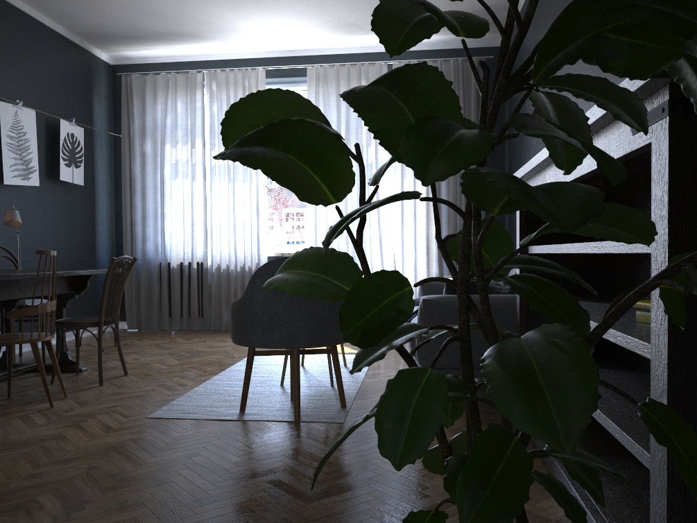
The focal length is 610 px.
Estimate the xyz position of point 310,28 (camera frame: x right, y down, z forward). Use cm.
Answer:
(-37, -225, 597)

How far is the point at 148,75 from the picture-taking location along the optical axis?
683cm

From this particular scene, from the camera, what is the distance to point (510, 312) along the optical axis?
3.05 meters

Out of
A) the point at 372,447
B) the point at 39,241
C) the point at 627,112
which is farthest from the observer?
the point at 39,241

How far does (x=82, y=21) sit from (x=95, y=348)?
9.94 feet

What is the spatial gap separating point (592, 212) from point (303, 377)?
11.8 ft

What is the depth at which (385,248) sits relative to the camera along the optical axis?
630 cm

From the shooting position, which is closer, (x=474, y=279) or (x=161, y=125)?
(x=474, y=279)

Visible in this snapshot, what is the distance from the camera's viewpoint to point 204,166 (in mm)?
6558

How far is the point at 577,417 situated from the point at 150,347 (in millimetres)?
5265

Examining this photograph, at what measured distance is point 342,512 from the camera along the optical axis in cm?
193

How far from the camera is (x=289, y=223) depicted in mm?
6882

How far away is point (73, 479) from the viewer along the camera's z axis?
7.33ft

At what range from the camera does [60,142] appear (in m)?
5.70

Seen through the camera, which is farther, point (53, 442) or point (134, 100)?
point (134, 100)

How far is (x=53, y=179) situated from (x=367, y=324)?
5.72m

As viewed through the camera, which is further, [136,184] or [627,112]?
[136,184]

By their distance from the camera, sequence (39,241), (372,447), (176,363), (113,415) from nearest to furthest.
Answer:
(372,447) < (113,415) < (176,363) < (39,241)

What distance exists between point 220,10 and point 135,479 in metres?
4.50

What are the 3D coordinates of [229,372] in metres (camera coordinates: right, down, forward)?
(-0.82, 0.77, 4.23)

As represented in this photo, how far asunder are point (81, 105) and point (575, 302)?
642cm

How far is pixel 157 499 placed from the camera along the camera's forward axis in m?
2.04

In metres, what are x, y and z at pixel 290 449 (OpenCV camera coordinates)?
(-0.24, 0.79, 2.57)
